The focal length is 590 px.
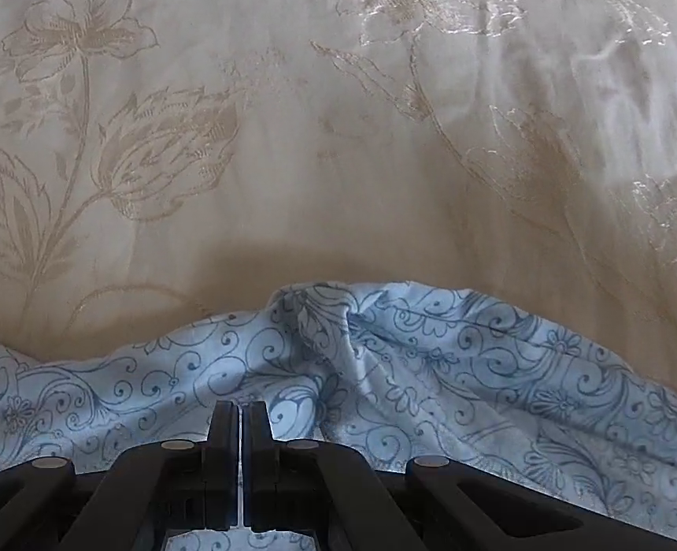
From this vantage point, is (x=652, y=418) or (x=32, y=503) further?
(x=652, y=418)

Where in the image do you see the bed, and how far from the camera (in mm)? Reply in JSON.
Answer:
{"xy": [326, 110], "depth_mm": 224}

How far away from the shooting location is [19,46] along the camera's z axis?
0.225 metres

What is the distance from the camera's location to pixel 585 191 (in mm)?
223

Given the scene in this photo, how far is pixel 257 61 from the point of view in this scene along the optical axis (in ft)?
0.745

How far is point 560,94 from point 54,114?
0.216 meters

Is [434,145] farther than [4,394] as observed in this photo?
Yes

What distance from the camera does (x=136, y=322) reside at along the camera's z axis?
19.0 centimetres

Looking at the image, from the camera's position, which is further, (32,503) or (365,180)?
(365,180)

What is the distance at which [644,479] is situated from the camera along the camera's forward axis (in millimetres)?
183

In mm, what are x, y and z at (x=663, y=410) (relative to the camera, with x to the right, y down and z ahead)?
(118, 46, 183)

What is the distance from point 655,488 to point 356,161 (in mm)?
166

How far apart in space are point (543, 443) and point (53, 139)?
21.4cm

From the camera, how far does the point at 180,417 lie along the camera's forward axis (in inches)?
6.88

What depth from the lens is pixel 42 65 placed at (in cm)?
22.0

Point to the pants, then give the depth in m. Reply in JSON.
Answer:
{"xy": [444, 387], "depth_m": 0.182}

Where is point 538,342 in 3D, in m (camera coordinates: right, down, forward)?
(0.065, 0.021, 0.181)

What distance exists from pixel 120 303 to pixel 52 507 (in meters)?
0.125

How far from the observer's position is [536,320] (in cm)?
18.1
